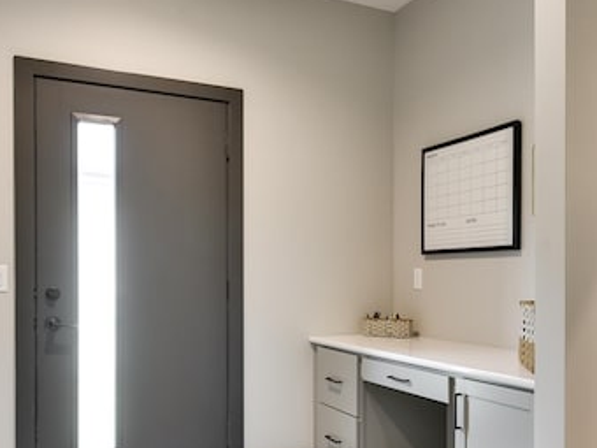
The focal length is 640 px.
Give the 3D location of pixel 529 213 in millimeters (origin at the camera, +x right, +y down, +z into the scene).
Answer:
(1086, -49, 2929)

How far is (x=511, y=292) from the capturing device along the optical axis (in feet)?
9.76

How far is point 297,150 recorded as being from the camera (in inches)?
147

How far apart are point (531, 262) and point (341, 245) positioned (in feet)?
4.08

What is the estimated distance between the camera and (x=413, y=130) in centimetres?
381

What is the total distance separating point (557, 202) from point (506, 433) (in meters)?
0.86

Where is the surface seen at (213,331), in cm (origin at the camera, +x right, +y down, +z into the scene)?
(-45, 58, 344)

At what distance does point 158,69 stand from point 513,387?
7.79 ft

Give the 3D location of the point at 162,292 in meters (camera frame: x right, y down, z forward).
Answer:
(-0.70, 0.36, 3.35)

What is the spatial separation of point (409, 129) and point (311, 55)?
0.72m

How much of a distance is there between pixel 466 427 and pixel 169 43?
7.94ft

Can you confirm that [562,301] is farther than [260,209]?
No

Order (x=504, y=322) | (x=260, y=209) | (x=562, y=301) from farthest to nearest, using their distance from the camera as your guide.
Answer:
(x=260, y=209) → (x=504, y=322) → (x=562, y=301)

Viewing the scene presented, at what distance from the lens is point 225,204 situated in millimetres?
3518

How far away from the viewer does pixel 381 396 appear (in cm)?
315

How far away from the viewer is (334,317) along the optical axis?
3758 mm

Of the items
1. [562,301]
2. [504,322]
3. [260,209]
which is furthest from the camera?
[260,209]

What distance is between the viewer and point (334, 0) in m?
3.92

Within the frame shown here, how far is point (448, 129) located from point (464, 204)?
0.46 meters

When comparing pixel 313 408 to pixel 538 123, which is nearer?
pixel 538 123

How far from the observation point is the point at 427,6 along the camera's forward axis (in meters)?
3.74

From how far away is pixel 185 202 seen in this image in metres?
3.43
